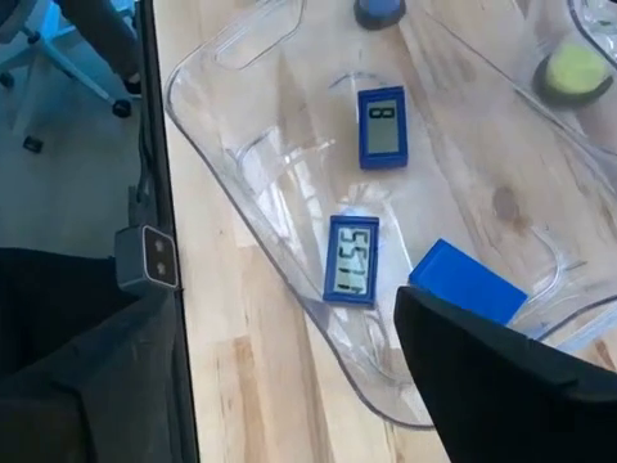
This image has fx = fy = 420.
Which way would you flick the small blue block at column 449, row 274, right or left from the camera's view, to shrink its gap to the blue rectangle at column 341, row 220?
left
To move the view from the small blue block at column 449, row 274 over to the blue rectangle, should the frame pan left or right?
left
